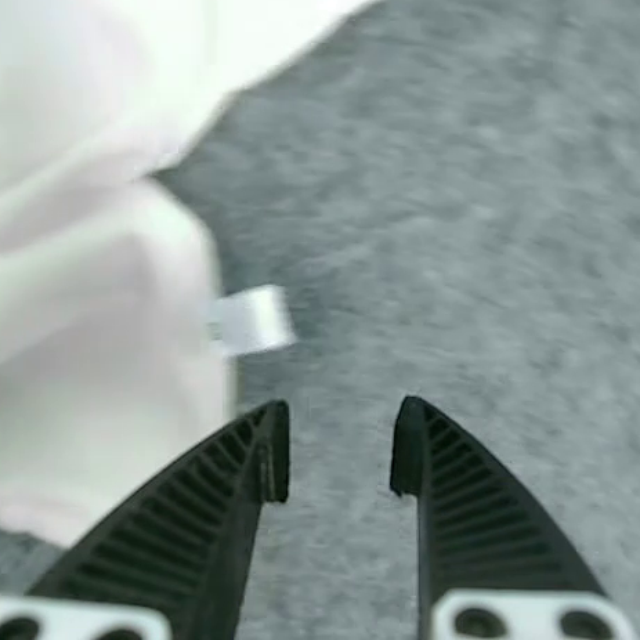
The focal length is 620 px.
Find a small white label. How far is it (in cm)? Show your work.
Location: (249, 322)
Edges: (209, 334), (287, 312)
Size in pixels = √((287 - 209)² + (334 - 312)²) = 81 px
Physical size ≈ 2.1 cm
Distance from the camera = focal length · physical size / size in pixels = 620 · 2.1 / 81 = 16.1 cm
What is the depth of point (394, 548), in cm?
16.3
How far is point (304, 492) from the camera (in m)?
0.16
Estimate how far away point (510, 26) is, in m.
0.15
